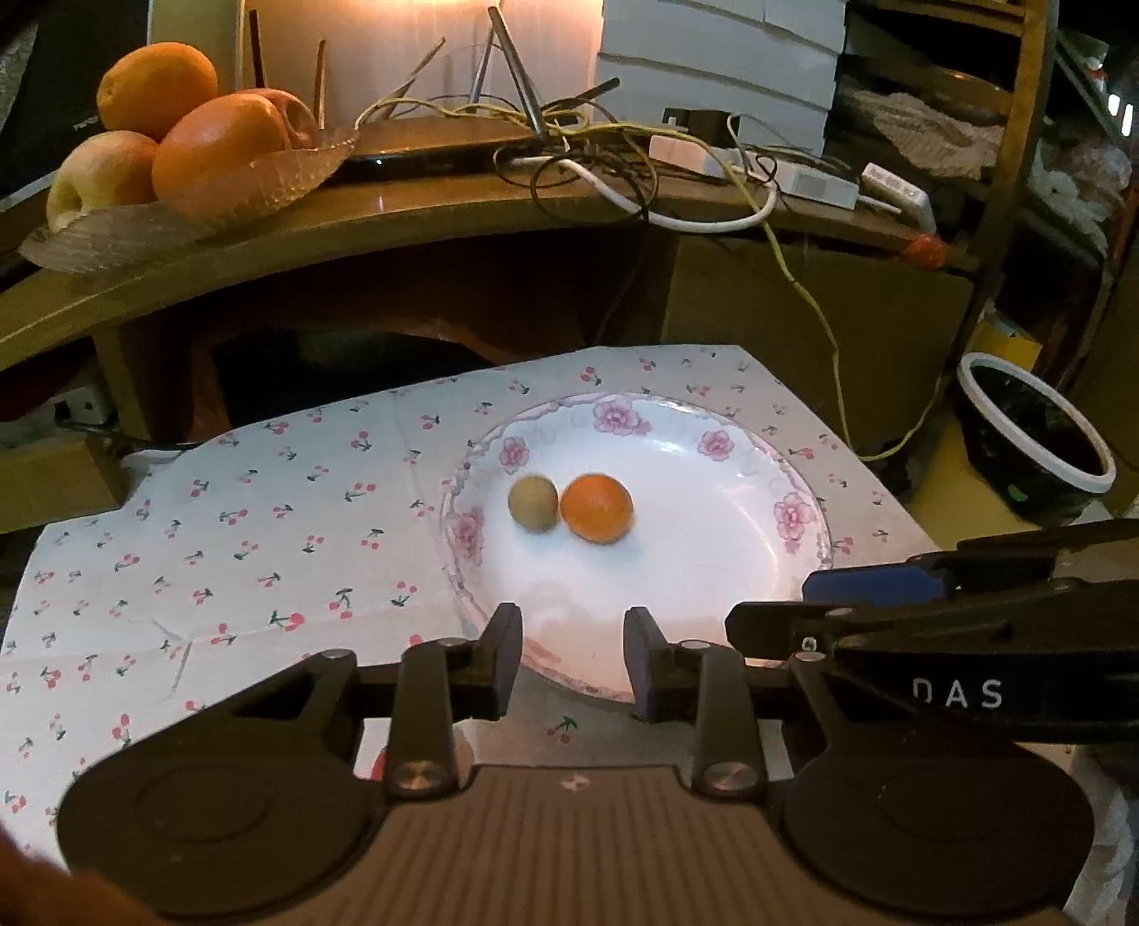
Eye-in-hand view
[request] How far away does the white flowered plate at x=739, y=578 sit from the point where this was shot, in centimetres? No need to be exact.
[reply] 24
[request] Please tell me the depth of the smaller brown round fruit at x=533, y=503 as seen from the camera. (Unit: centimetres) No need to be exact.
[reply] 25
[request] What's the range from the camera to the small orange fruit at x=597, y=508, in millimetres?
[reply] 241
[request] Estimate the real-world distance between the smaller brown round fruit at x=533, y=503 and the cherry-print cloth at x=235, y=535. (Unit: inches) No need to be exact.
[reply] 7
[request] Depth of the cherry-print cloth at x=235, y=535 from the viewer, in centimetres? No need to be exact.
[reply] 25
